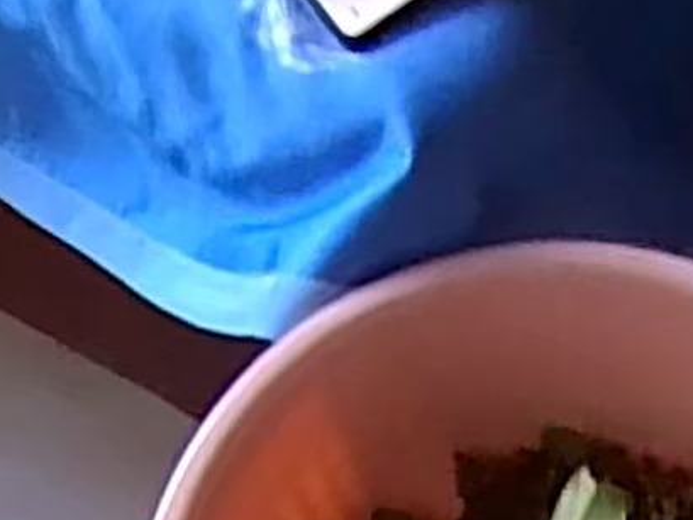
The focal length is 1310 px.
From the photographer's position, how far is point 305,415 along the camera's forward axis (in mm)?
583

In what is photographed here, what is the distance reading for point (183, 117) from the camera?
650 millimetres

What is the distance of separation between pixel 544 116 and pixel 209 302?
186 millimetres

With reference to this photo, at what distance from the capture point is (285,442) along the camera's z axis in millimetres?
578

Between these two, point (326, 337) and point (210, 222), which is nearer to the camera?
point (326, 337)

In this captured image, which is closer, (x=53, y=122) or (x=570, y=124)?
(x=570, y=124)

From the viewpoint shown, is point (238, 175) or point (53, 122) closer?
point (238, 175)

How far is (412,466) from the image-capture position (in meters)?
0.633

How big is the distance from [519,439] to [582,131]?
15.8 centimetres

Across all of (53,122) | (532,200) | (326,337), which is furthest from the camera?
(53,122)

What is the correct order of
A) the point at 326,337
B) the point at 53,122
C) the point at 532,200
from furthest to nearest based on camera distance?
the point at 53,122 → the point at 532,200 → the point at 326,337

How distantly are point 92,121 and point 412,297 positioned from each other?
23.3 centimetres

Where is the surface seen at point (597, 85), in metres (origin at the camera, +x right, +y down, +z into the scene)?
(0.126, -0.088, 0.653)

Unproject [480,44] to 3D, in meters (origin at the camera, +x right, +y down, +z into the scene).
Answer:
(0.061, -0.098, 0.596)

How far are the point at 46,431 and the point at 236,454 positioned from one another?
1741 millimetres

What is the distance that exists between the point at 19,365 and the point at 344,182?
1.682 meters

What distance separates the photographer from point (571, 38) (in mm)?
631

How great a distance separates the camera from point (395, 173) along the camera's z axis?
0.566 metres

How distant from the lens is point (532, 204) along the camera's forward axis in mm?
635

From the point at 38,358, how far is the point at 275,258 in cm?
165.4

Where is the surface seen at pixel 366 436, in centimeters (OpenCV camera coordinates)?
(1.0, 8.2, 61.1)

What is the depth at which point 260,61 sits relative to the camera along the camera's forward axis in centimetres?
61.0

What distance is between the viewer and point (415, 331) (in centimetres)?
59.7
